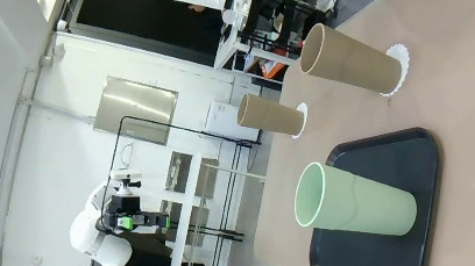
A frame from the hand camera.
I'd like the real length of the cup at x=335, y=200, please. Measure in inches. Reply in plain English.
7 inches end to end.
Jaw opening for the cup at x=335, y=200 (inches)? Reply in plain English.
Approximately 3 inches.
